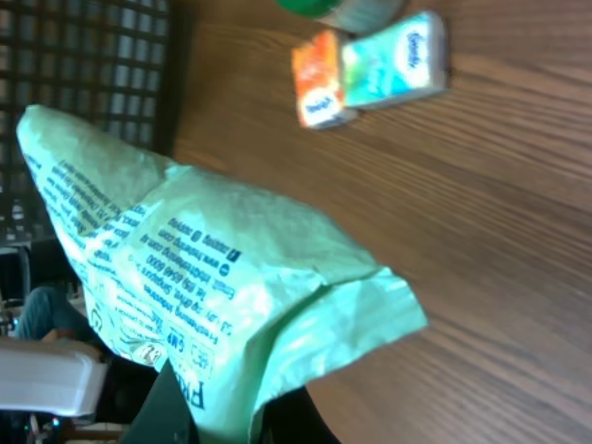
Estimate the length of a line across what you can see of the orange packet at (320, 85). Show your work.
Physical span ≈ 7.5 cm
Endpoints: (311, 41), (329, 125)
Span in the image = √((329 − 311)² + (125 − 41)²) = 86 px
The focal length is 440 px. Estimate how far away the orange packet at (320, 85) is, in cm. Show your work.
Distance = focal length × physical span ÷ span in the image = 440 × 7.5 ÷ 86 = 38.4 cm
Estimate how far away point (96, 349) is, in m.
0.420
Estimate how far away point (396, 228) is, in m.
0.340
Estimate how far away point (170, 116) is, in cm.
64.2
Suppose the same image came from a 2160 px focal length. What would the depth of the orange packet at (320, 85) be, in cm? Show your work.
Distance = focal length × physical span ÷ span in the image = 2160 × 7.5 ÷ 86 = 188.4 cm
